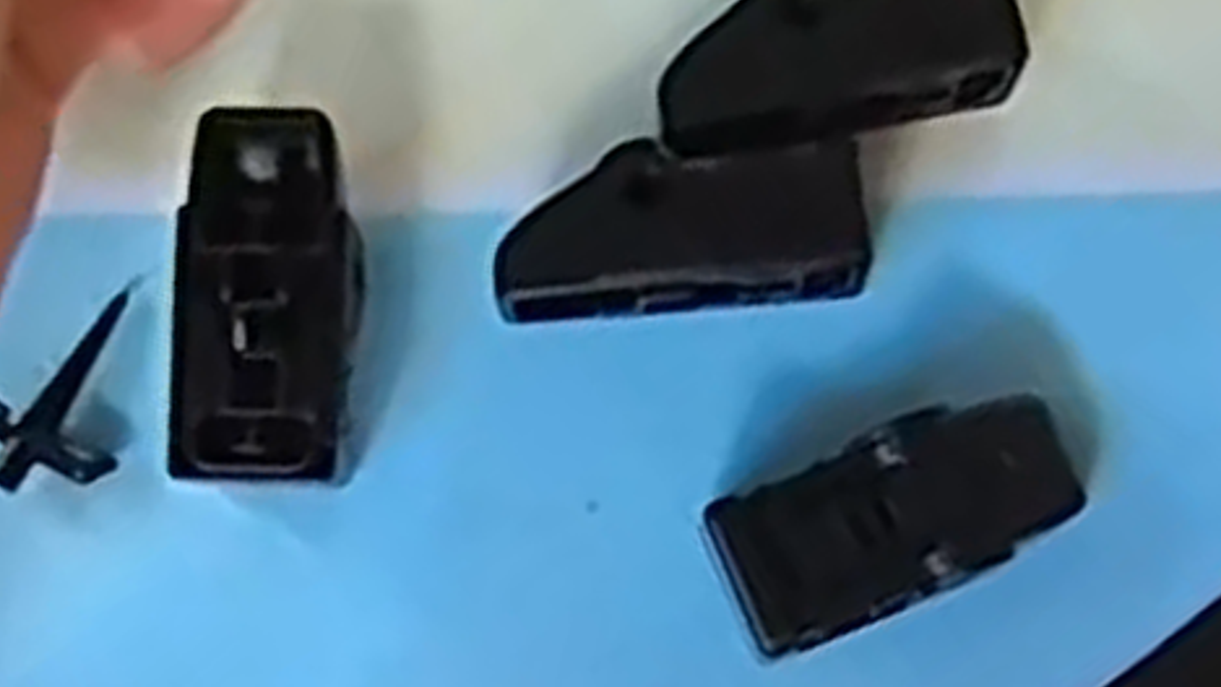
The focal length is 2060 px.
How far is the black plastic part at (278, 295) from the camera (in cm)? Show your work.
Edge pixels: (275, 106), (261, 482)
Physical span ≈ 5.0 cm
Apparent span = √((275 − 261)² + (482 − 106)²) = 376 px
Distance = focal length × physical span / apparent span = 2060 × 5.0 / 376 = 27.4 cm
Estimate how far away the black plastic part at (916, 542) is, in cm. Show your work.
Edge pixels: (729, 589), (1059, 439)
Physical span ≈ 4.7 cm
Apparent span = √((1059 − 729)² + (589 − 439)²) = 362 px
Distance = focal length × physical span / apparent span = 2060 × 4.7 / 362 = 26.7 cm
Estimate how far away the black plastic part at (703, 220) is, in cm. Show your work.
Edge pixels: (495, 251), (868, 222)
Physical span ≈ 5.0 cm
Apparent span = √((868 − 495)² + (251 − 222)²) = 374 px
Distance = focal length × physical span / apparent span = 2060 × 5.0 / 374 = 27.5 cm
